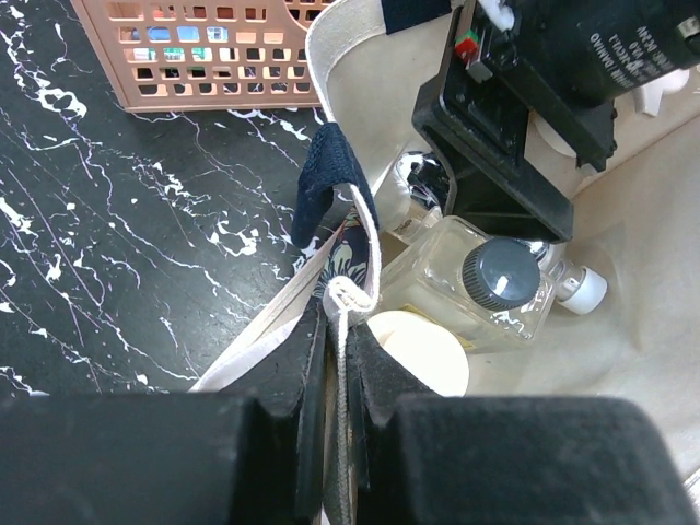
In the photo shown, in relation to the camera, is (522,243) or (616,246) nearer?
(522,243)

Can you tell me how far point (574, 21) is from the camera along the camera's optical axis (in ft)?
0.522

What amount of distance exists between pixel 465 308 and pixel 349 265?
0.310 feet

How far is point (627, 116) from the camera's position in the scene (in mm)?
251

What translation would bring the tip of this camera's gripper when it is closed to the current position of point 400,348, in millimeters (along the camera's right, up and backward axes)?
(31, -22, -62)

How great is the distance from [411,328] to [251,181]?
229mm

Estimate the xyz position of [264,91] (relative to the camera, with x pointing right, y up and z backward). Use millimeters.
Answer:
(-70, 156, -383)

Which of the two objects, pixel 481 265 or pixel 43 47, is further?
pixel 43 47

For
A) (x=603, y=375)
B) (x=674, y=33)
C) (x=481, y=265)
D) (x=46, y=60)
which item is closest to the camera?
(x=674, y=33)

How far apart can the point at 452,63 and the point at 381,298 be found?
14.2 centimetres

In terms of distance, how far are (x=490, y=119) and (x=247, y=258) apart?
24.6 cm

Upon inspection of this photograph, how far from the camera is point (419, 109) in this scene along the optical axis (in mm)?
165

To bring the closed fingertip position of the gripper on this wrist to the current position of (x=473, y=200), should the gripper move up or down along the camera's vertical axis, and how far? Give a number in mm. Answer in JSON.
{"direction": "up", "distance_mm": 52}

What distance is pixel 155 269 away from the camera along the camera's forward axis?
34.8 centimetres

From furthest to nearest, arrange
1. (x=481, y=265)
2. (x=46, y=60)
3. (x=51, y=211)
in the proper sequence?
(x=46, y=60), (x=51, y=211), (x=481, y=265)

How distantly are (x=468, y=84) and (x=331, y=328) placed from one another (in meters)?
0.111

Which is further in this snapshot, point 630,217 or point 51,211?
point 51,211

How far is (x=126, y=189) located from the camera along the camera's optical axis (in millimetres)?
360

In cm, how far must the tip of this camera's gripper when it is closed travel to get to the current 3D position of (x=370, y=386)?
6.9

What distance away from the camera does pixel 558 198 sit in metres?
0.199

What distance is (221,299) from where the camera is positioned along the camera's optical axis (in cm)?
35.2

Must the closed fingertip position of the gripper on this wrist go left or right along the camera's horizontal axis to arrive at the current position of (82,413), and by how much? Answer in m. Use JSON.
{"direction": "left", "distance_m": 0.018}

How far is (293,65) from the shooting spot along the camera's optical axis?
35.6cm

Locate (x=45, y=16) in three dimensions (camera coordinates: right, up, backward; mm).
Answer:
(-270, 226, -386)

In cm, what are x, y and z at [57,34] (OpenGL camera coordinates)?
(-25.8, 20.9, -38.3)

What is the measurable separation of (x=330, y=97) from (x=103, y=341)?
0.816ft

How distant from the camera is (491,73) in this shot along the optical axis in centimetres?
16.7
